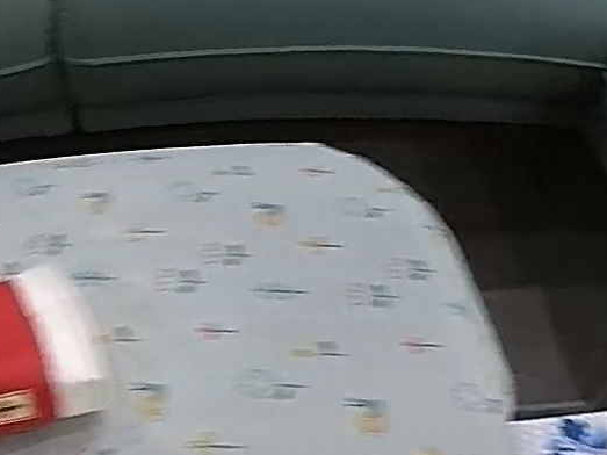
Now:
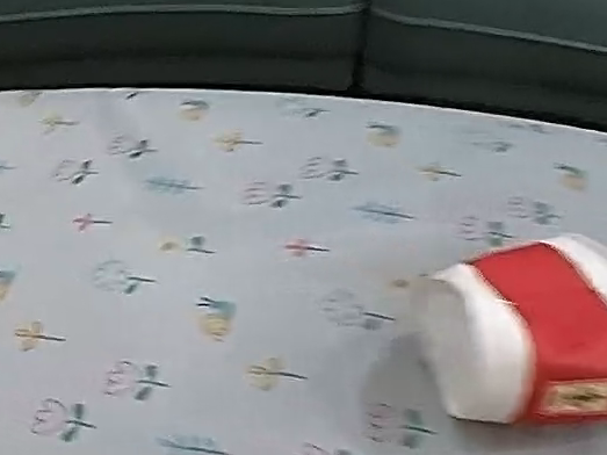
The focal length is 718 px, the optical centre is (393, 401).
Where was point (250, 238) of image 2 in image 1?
out of view
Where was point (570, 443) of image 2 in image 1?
[30, 447]
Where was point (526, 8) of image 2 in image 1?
[201, 26]
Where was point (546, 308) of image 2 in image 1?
out of view
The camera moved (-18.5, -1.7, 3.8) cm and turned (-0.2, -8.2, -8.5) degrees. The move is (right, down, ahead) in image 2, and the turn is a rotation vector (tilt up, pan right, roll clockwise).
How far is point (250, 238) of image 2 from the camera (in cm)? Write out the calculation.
Match in image 1: out of view, so can't triangulate
Depth ≈ 29.4 cm
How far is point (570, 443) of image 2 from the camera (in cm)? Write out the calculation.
Match in image 1: (30, 447)
Lens distortion: too large to triangulate
Depth ≈ 26.3 cm
